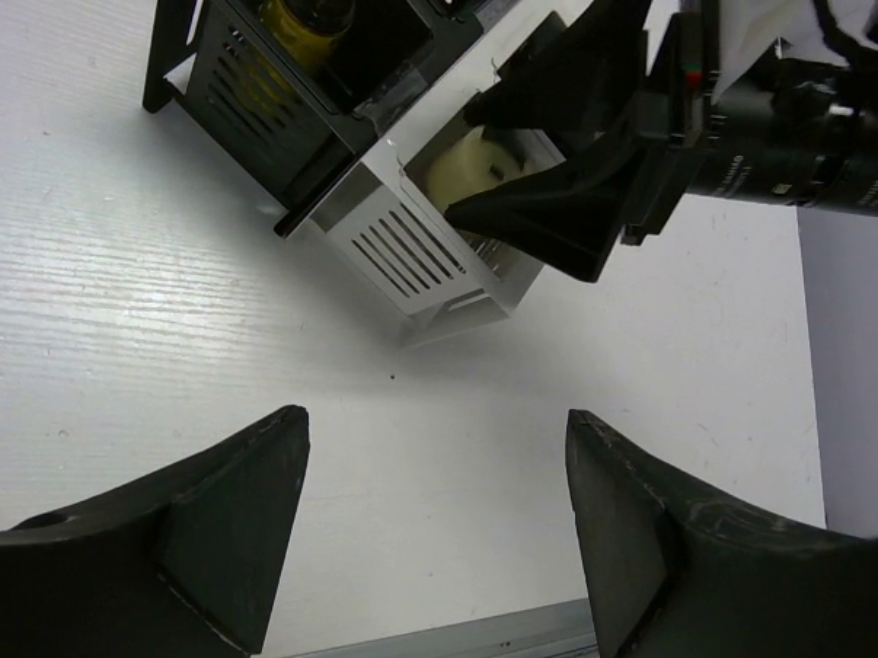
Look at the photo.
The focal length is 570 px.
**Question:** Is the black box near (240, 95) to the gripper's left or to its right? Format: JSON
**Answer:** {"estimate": "left"}

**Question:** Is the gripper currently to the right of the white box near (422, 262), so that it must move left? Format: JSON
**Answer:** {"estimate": true}

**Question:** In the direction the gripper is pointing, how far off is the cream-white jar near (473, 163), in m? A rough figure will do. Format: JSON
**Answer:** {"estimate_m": 0.18}

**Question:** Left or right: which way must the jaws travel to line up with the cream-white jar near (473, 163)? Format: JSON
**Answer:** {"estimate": "right"}

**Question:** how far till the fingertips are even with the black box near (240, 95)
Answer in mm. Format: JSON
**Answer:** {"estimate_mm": 207}

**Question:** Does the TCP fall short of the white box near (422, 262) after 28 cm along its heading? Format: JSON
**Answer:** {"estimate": false}

